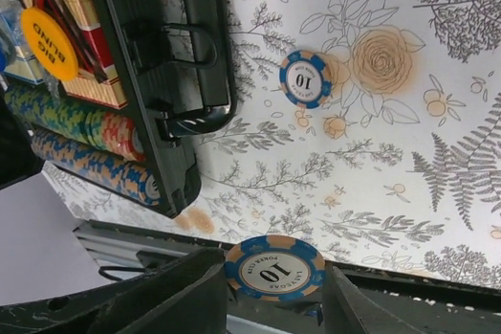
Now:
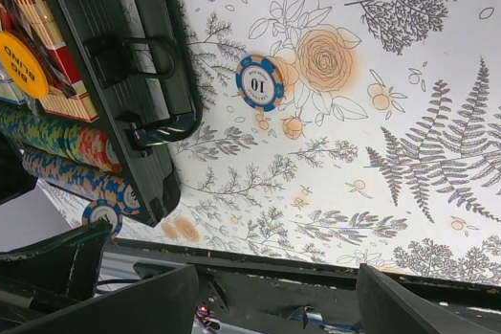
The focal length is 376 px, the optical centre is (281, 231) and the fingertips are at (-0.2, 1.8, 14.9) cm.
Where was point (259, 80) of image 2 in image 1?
[306, 76]
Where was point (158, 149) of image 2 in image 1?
[183, 140]
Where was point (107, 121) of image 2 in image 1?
[137, 108]
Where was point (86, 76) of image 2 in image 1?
[120, 60]
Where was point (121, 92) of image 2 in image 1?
[154, 79]
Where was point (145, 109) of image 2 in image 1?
[175, 97]
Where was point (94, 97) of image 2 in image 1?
[125, 82]
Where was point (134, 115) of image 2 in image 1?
[165, 103]
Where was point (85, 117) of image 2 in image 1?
[114, 103]
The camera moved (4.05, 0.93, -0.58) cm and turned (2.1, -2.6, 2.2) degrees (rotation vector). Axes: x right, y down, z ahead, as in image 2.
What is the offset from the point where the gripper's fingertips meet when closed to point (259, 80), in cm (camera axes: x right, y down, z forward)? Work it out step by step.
Same point in image 1: (306, 76)
Lens distortion: small
Corrected for the turn = (306, 76) rotated by (-2.1, 2.6, -2.2) degrees = (317, 90)
Disparity in x = 317 − 259 = 58 px
Pixels from centre = 317 − 281 = 36 px
Depth = (focal length × move right − pixels from centre × move ahead) / disparity = (376 × 4.05 − 36 × (-0.58)) / 58 = (1522.8 − (-20.88)) / 58 = 1543.68 / 58 = 26.6 cm
Right of the camera = (x − centre x) × depth / focal length = (259 − 281) × 26.6 / 376 = -1.6 cm
Down from the camera = (y − centre y) × depth / focal length = (80 − 231) × 26.6 / 376 = -10.7 cm
From the fingertips = (right, down, depth) − fingertips = (-1.6, -10.7, 26.6) − (-0.2, 1.8, 14.9) = (-1.4, -12.5, 11.7) cm
Between the fingers? no
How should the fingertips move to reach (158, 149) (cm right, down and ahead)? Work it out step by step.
Same point in image 1: (183, 140)
Lens distortion: small
Corrected for the turn = (183, 140) rotated by (-2.1, 2.6, -2.2) degrees = (199, 159)
Disparity in x = 199 − 158 = 41 px
Pixels from centre = 199 − 281 = -82 px
Depth = (focal length × move right − pixels from centre × move ahead) / disparity = (376 × 4.05 − (-82) × (-0.58)) / 41 = (1522.8 − 47.56) / 41 = 1475.24 / 41 = 36.0 cm
Right of the camera = (x − centre x) × depth / focal length = (158 − 281) × 36.0 / 376 = -11.8 cm
Down from the camera = (y − centre y) × depth / focal length = (149 − 231) × 36.0 / 376 = -7.9 cm
From the fingertips = (right, down, depth) − fingertips = (-11.8, -7.9, 36.0) − (-0.2, 1.8, 14.9) = (-11.6, -9.7, 21.1) cm
Between the fingers? no
